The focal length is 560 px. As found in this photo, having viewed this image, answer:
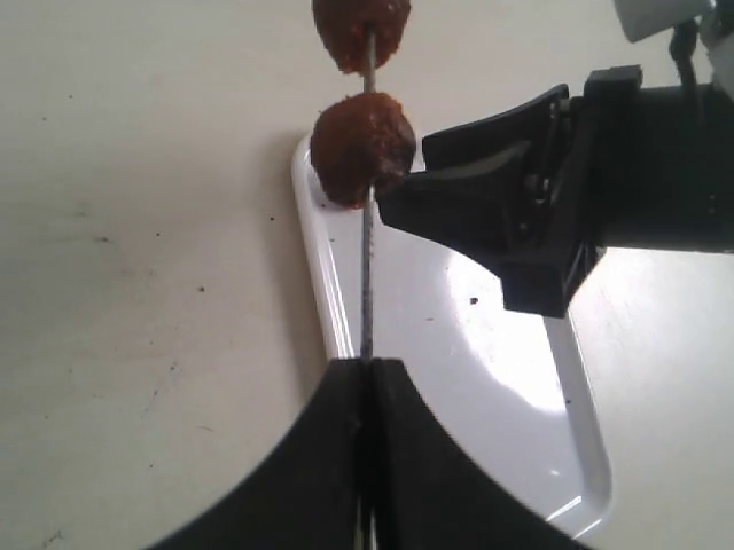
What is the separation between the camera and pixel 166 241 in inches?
9.95

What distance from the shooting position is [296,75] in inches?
12.60

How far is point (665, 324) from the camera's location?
48.3 centimetres

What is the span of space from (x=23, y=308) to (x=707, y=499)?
499 mm

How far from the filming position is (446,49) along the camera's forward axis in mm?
405

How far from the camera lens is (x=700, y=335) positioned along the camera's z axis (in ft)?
1.68

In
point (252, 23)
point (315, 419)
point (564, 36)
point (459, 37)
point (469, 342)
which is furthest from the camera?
point (564, 36)

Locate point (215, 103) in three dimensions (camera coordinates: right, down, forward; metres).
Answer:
(-0.075, -0.073, 0.285)

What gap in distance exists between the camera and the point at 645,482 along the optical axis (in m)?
0.41

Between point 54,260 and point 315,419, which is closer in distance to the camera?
point 315,419

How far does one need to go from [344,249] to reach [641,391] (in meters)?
0.28

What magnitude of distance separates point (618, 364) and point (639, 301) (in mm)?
68

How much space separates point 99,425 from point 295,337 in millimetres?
93

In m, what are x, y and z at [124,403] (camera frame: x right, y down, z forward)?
(-0.096, 0.062, 0.227)

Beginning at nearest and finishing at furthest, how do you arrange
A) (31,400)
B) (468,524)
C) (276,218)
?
(468,524), (31,400), (276,218)

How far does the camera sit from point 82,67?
25.2 centimetres

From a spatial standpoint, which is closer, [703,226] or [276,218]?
[703,226]

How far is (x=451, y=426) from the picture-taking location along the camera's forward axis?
0.32 m

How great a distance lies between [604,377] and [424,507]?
0.39m

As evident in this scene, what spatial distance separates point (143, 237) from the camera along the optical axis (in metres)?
0.25

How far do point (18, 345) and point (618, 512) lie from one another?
375 mm

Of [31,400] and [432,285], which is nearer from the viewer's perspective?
[31,400]

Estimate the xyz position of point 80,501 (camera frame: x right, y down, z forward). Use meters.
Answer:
(-0.105, 0.093, 0.210)
